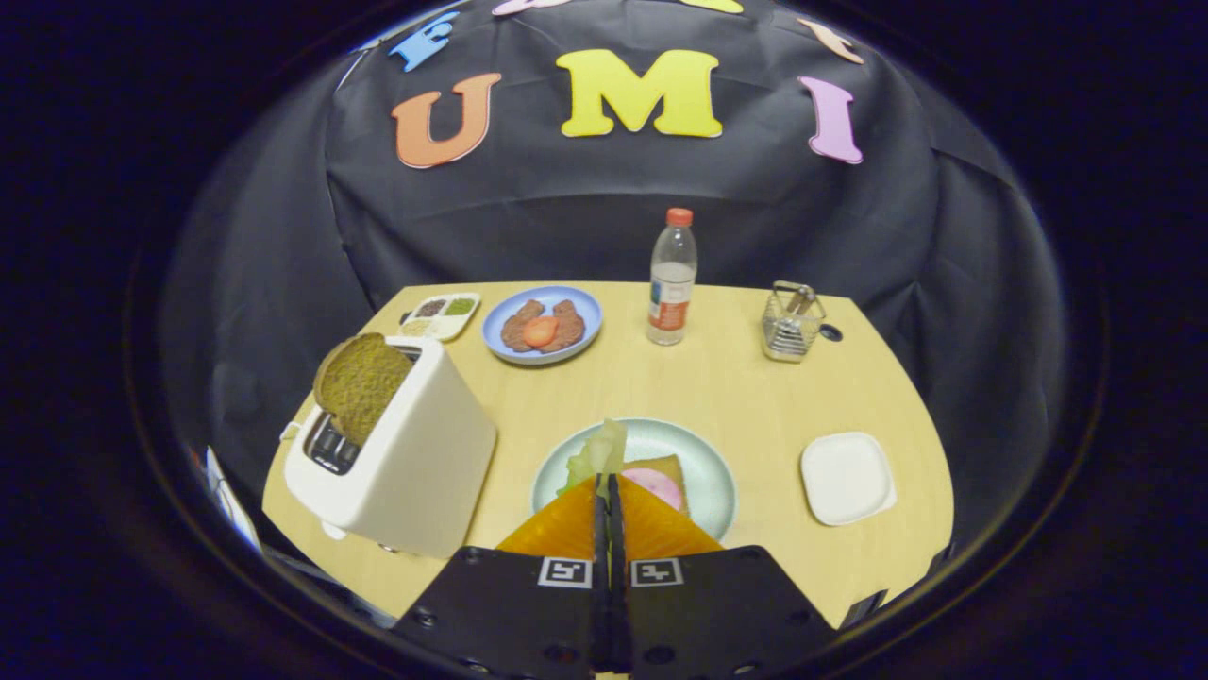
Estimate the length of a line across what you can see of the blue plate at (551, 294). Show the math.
True size ≈ 21.0 cm
Opposite edges: (484, 340), (600, 311)
Apparent size = sqrt((600 - 484)^2 + (340 - 311)^2) = 120 px
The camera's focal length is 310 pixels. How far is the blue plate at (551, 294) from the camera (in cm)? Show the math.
Distance from the camera = focal length * true size / apparent size = 310 * 21.0 / 120 = 54.2 cm
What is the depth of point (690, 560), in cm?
6.2
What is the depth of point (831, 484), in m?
0.255
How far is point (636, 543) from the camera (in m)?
0.081
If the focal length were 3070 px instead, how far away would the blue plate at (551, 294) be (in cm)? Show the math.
Distance from the camera = focal length * true size / apparent size = 3070 * 21.0 / 120 = 537.2 cm
